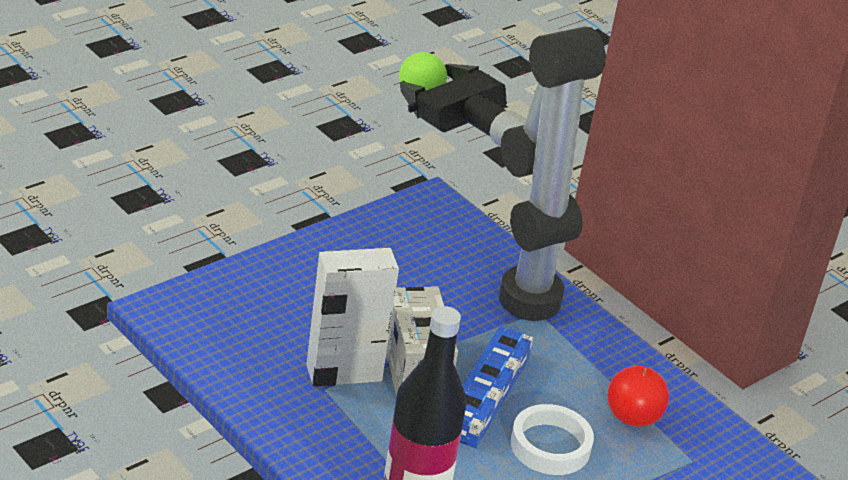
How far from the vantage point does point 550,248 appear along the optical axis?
2344 millimetres

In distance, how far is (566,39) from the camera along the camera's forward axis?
2193 mm

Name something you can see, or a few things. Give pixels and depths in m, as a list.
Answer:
- bottle (429, 409): 1.942 m

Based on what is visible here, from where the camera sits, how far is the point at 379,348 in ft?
7.315

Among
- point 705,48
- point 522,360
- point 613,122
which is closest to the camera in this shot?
point 522,360

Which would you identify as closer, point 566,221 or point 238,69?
point 566,221

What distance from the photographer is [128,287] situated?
3.683m

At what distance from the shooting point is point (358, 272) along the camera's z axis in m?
2.146

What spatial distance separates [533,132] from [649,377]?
1.107ft

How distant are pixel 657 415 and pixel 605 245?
163.8 cm

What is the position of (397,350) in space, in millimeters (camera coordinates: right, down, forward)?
(-32, 135, 2237)

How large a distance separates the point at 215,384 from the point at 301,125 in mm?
2044

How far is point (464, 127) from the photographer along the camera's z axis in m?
4.300

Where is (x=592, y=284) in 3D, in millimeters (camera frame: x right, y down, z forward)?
(357, 94, 3883)

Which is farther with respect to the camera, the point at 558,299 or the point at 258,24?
the point at 258,24

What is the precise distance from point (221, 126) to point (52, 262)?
0.625 metres

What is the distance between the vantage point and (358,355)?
87.72 inches

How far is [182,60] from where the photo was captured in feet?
14.359
